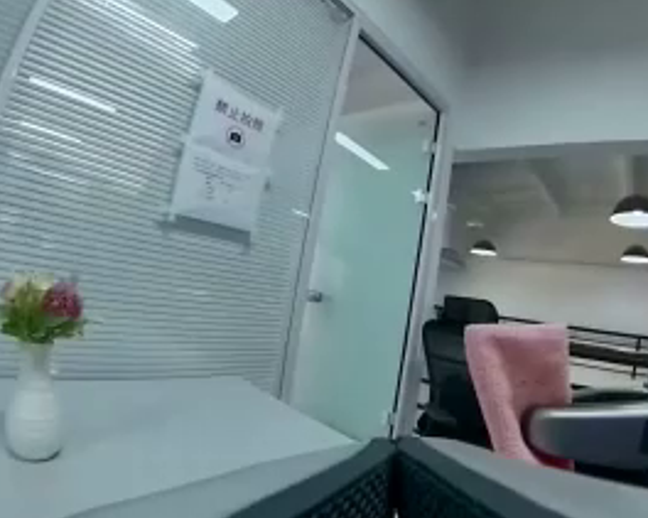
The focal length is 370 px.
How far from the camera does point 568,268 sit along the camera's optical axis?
3870 millimetres

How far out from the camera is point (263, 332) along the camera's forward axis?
1.465 m

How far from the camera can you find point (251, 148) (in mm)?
1383

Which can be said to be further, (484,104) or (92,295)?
(484,104)

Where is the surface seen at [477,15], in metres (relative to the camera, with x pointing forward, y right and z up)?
(2.506, 1.166, 1.994)

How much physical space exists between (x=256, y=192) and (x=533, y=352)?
4.325 feet

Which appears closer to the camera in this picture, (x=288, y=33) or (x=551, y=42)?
(x=288, y=33)

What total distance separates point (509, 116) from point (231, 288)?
2070 millimetres

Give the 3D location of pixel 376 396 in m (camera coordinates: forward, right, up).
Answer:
(2.137, 0.298, -0.829)

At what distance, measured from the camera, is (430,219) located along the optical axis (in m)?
2.324

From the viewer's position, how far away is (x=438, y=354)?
77.75 inches

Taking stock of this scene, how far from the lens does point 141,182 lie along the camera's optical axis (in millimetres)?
1122

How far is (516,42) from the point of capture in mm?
2246

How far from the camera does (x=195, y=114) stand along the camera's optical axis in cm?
121.9

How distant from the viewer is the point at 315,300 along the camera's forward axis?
1766mm

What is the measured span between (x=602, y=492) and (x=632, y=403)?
0.464 ft

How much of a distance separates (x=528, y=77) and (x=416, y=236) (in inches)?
54.44

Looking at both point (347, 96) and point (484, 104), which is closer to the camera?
point (347, 96)

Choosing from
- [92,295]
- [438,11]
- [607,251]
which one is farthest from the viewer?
[607,251]

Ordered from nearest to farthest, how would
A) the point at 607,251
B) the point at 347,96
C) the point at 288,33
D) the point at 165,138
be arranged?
the point at 165,138
the point at 288,33
the point at 347,96
the point at 607,251

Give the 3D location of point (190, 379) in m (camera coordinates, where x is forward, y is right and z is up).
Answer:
(1.209, -0.451, -0.395)

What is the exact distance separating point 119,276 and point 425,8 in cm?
239.5

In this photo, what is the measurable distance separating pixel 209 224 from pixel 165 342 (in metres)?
0.418
